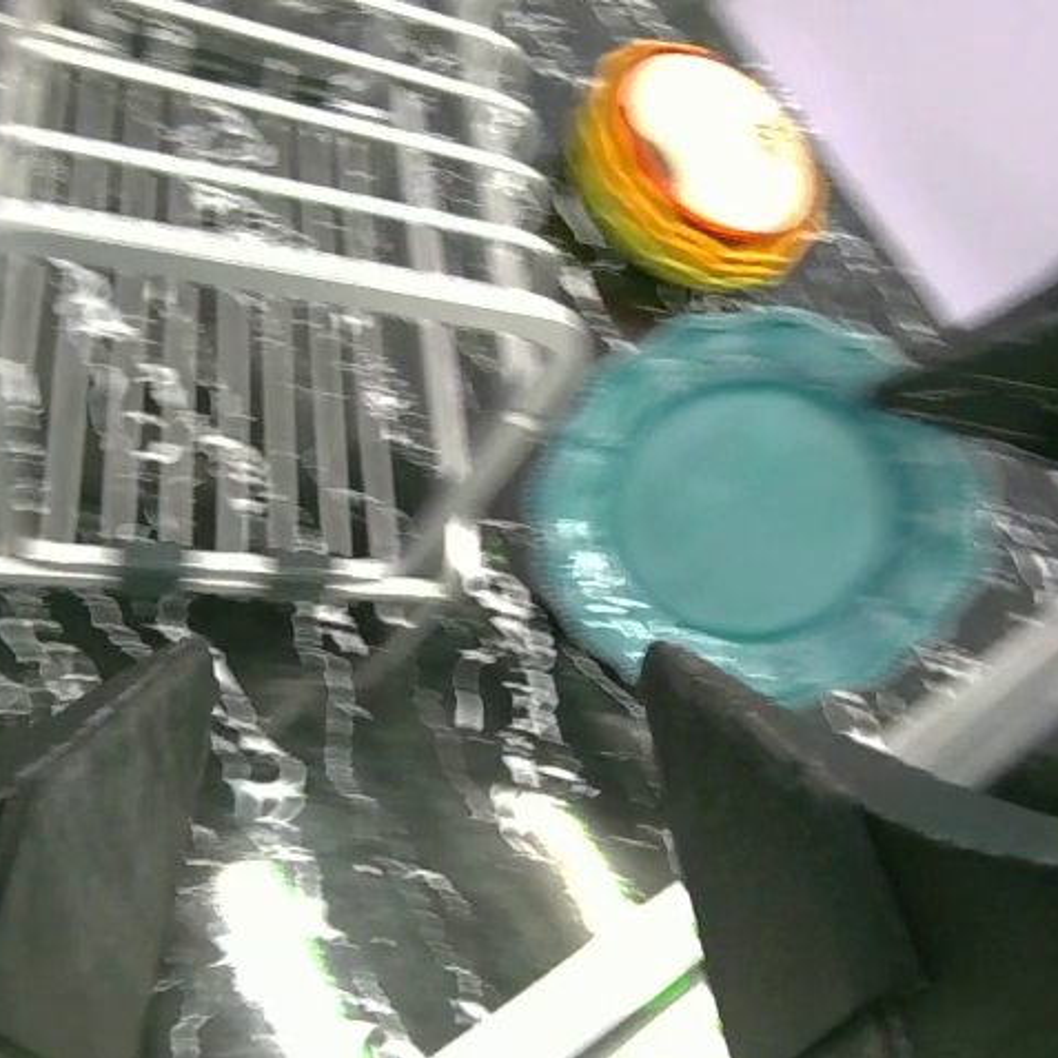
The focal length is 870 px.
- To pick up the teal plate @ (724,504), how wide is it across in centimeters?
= 17.4
